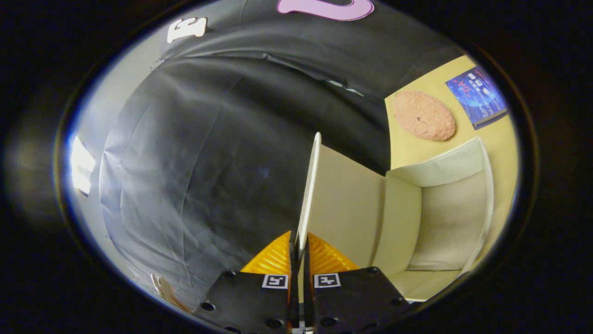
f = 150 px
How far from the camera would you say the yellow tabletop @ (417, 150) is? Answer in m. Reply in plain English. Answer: From the lens, the yellow tabletop @ (417, 150) is about 0.343 metres away.
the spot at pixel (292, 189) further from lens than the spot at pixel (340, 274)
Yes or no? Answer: yes
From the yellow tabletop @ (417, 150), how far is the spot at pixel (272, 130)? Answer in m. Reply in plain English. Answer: From the yellow tabletop @ (417, 150) to the spot at pixel (272, 130) it is 0.461 metres.
